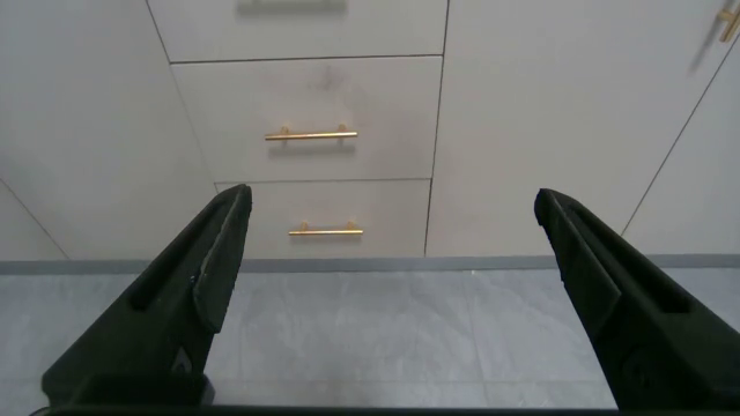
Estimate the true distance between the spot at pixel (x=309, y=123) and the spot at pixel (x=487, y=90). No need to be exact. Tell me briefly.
Around 29 cm.

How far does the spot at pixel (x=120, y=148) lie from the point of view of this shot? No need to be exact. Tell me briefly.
I'd estimate 67 cm.

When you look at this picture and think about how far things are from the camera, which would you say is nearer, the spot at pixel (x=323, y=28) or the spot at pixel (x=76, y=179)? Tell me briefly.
The spot at pixel (x=323, y=28) sits closer.

